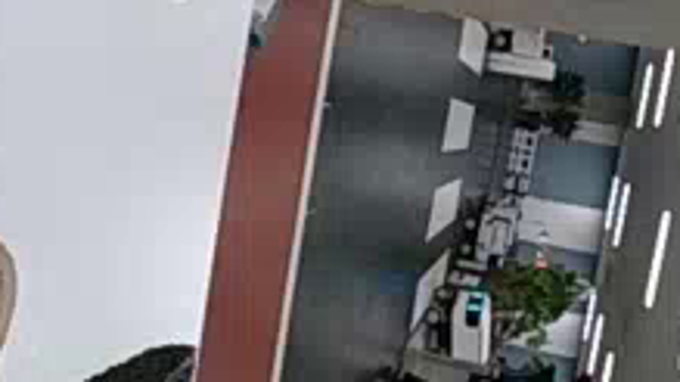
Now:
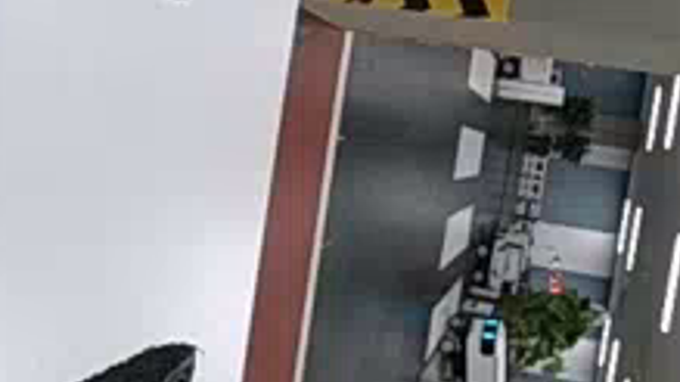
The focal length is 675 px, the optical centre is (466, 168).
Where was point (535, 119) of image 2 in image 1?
[526, 94]
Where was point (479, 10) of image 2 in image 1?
out of view
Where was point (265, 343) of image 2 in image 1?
[247, 309]
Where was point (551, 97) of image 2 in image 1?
[542, 72]
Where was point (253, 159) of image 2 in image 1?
[209, 106]
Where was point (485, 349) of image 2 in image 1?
[471, 321]
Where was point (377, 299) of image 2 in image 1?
[362, 269]
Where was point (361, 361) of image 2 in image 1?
[345, 330]
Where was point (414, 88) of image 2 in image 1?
[403, 58]
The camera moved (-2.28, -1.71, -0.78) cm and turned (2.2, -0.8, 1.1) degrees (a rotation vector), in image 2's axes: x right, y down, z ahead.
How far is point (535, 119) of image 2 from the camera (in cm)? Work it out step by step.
Match in image 1: (526, 94)
Lens distortion: small
With the camera's turn undone = (526, 94) rotated by (-2.2, 0.8, -1.1) degrees = (534, 119)
Shift in x = 534 − 535 = -1 px, too small to triangulate
Depth by eye ≈ 1315.3 cm
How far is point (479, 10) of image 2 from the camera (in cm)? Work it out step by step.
Match in image 1: out of view, so can't triangulate
Depth by eye ≈ 209.1 cm
